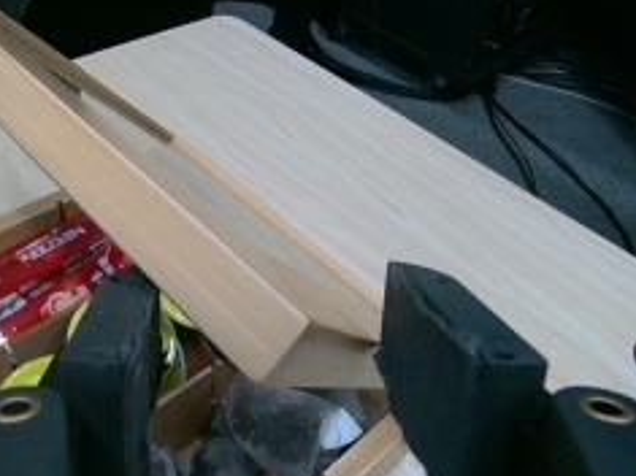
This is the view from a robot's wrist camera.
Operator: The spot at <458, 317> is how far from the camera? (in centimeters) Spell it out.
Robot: eight centimetres
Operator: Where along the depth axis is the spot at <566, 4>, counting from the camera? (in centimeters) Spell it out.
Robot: two hundred centimetres
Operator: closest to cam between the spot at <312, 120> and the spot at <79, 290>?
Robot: the spot at <79, 290>
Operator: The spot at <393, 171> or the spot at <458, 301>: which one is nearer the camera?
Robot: the spot at <458, 301>
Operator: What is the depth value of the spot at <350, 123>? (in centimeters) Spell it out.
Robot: fifty-seven centimetres
